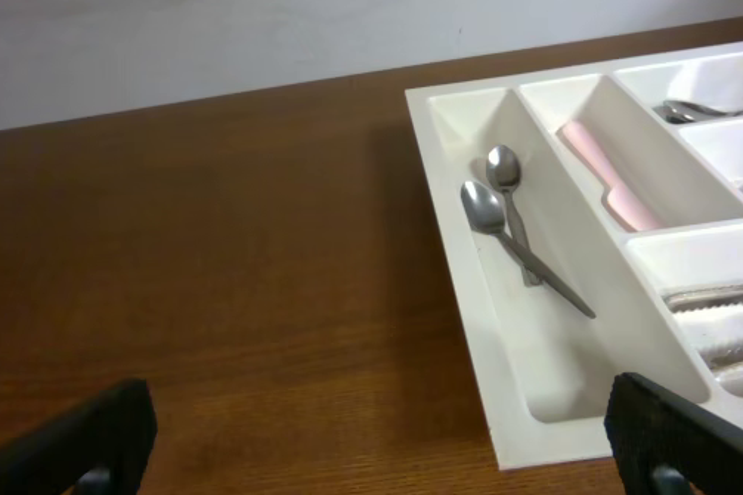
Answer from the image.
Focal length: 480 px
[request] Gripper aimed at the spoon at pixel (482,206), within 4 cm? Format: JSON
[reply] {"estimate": false}
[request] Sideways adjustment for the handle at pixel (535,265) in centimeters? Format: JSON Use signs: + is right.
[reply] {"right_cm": 9.8}
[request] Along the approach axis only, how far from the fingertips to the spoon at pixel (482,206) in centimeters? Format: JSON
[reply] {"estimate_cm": 24.4}
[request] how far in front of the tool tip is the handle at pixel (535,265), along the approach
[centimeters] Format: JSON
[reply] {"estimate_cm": 19.9}
